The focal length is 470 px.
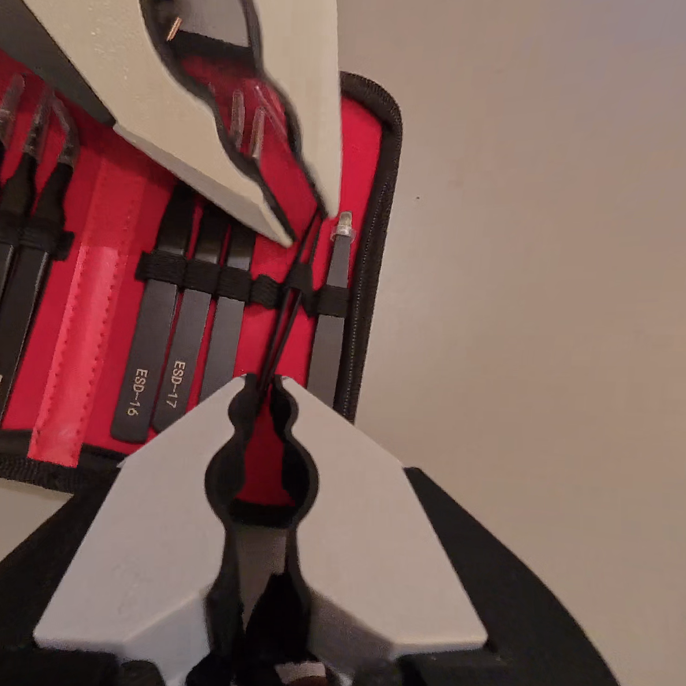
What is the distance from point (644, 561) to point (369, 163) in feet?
0.583

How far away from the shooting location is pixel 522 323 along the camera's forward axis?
0.195m

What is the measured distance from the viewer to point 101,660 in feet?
0.164

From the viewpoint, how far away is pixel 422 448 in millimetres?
171

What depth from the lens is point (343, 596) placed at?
6.5 cm

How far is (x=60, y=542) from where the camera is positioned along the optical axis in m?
0.066

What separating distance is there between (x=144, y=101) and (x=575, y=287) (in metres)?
0.166

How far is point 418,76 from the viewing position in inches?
8.36

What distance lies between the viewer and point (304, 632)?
2.64 inches

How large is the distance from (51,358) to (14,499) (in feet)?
0.156

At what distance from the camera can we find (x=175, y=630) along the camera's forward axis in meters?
0.057

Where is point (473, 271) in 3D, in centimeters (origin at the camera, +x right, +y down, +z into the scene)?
(4.7, -2.4, 19.5)

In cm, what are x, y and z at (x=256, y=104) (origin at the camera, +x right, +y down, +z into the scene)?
(-3.4, -8.4, 18.4)

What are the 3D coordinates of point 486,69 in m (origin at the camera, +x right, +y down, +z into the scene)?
(0.054, -0.105, 0.221)

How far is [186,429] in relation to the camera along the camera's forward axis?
9.9cm

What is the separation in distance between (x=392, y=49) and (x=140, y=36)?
120 millimetres

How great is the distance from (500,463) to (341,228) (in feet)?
0.335

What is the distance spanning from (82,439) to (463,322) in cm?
14.2
